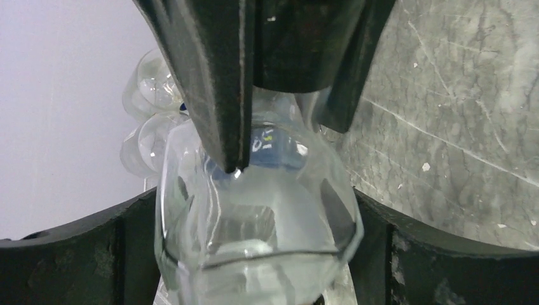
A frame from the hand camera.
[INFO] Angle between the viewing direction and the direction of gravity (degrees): 54
